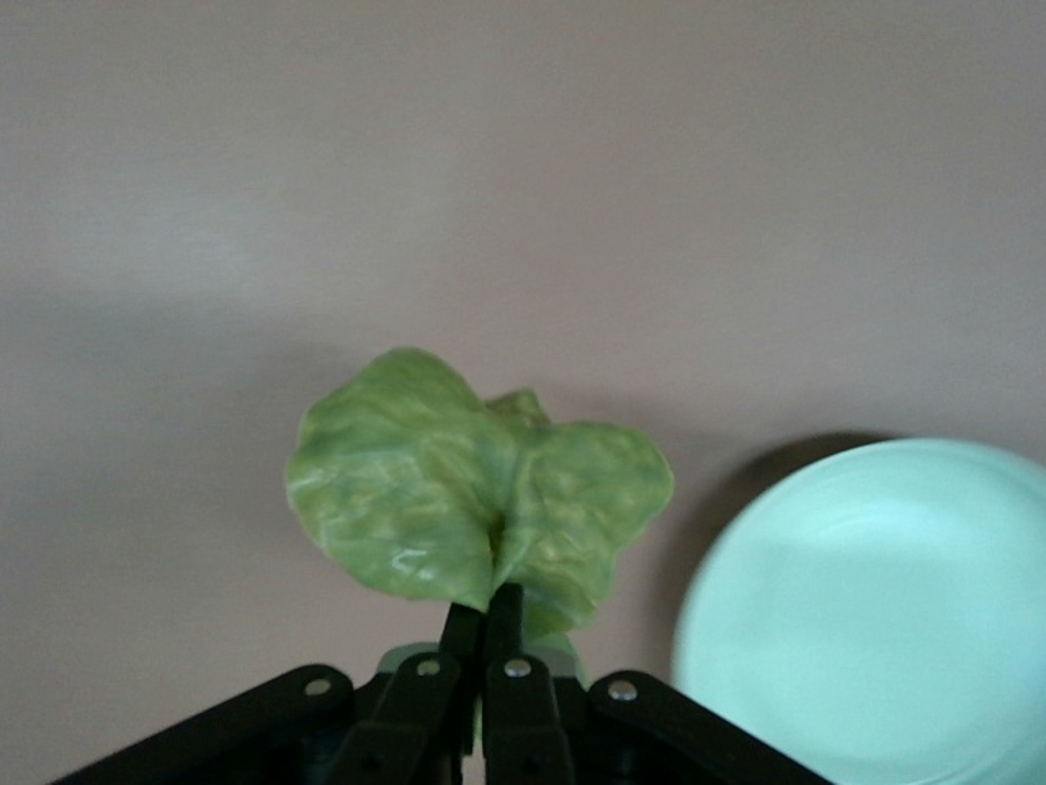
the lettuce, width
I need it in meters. Looks like 0.082 m.
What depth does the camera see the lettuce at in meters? That's 0.146 m.
